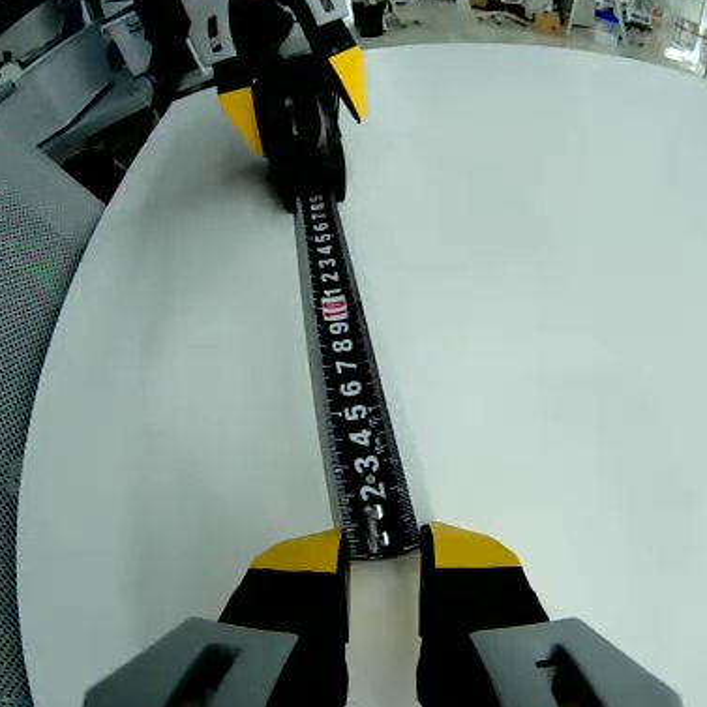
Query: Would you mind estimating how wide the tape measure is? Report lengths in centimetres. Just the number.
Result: 2.5
